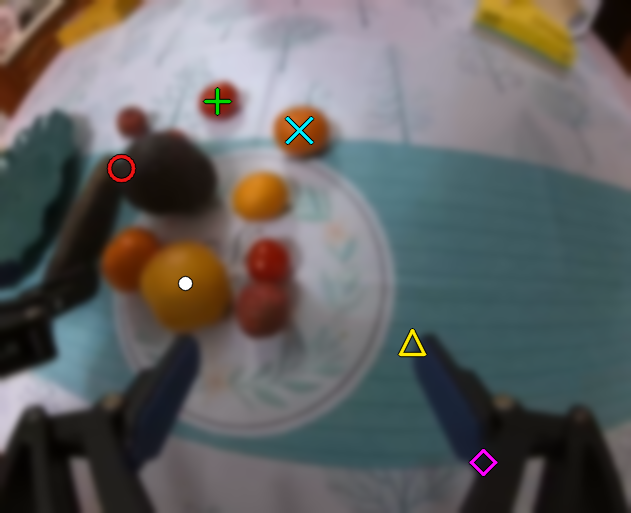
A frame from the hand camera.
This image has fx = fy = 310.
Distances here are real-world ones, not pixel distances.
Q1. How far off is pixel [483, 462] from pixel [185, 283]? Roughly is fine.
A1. Looks like 15 cm.

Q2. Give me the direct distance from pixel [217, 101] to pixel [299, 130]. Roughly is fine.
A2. I'd say 9 cm.

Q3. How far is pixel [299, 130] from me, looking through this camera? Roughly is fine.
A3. 19 cm or so.

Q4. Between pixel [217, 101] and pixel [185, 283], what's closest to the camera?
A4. Pixel [185, 283] is nearer.

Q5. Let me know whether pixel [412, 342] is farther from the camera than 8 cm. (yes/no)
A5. Yes

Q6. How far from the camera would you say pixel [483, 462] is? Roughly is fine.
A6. It's about 5 cm away.

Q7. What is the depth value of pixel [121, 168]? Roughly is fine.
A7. That's 17 cm.

